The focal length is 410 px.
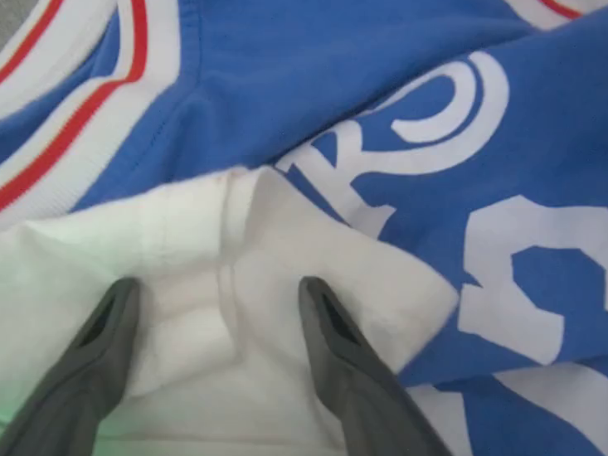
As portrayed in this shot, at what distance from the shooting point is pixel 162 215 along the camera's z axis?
94mm

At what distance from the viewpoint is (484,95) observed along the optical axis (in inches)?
4.54

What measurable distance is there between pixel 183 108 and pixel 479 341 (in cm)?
9.6

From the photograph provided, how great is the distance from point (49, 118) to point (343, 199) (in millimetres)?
86

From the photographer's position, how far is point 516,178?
0.394ft

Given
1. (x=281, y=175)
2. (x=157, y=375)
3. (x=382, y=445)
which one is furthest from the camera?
(x=281, y=175)

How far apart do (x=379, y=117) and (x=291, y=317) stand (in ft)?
0.192

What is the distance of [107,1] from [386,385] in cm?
14.4

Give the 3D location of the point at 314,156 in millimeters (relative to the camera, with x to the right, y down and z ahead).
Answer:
(2, -19, 111)

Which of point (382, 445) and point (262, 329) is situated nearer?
point (382, 445)

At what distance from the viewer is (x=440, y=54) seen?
0.123 metres

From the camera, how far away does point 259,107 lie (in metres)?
0.113

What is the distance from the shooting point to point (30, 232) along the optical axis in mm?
90

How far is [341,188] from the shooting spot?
0.110 meters

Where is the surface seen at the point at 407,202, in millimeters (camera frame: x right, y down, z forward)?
(26, -7, 113)

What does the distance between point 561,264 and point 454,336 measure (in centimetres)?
3.6

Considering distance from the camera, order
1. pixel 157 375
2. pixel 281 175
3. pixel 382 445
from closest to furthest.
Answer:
pixel 382 445, pixel 157 375, pixel 281 175

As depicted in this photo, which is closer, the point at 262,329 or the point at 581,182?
the point at 262,329

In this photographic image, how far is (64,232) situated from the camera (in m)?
0.091

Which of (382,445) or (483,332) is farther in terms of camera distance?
(483,332)

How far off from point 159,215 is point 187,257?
0.012 metres

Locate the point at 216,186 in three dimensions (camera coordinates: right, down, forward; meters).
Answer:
(-0.021, -0.010, 0.096)

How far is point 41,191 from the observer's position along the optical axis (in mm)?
99
